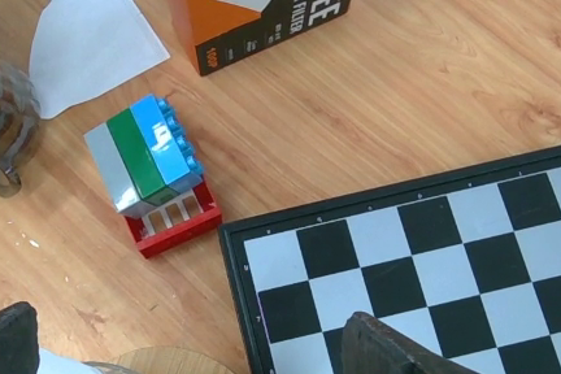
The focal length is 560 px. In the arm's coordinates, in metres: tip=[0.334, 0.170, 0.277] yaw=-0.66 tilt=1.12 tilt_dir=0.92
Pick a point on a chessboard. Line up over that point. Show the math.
Chessboard: pixel (535, 260)
Where the gripper would land: (206, 348)
Gap right in the image ≈ 0.215 m
Gap up in the image ≈ 0.063 m
Image right, in the arm's axes = (cos(yaw), sin(yaw)) = (cos(-0.66), sin(-0.66)) = (0.790, -0.613)
Image up, in the arm's axes = (-sin(yaw), cos(yaw)) = (0.613, 0.790)
Move = gap right × image right + gap up × image up = 0.215 × (0.790, -0.613) + 0.063 × (0.613, 0.790) = (0.208, -0.082) m
New position = tip + move = (0.334, 0.170) + (0.208, -0.082) = (0.542, 0.088) m
Length of the move = √(0.208² + (-0.082)²) = 0.224 m
Lined up before the move (within 0.02 m)? 0.224 ≥ 0.02, so no
